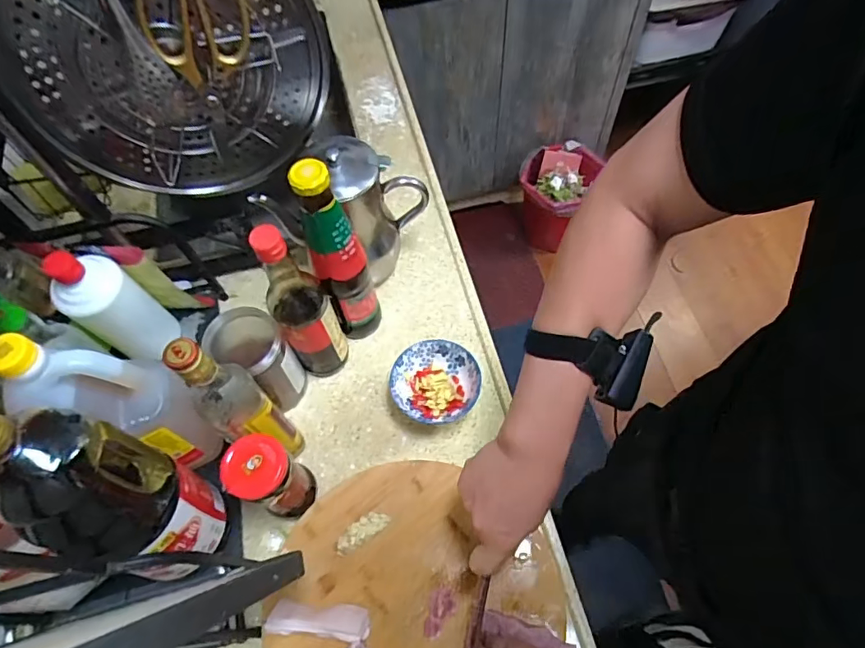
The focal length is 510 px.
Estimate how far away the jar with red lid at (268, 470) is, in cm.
56.3
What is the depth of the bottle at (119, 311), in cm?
59.8
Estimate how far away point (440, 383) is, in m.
0.622
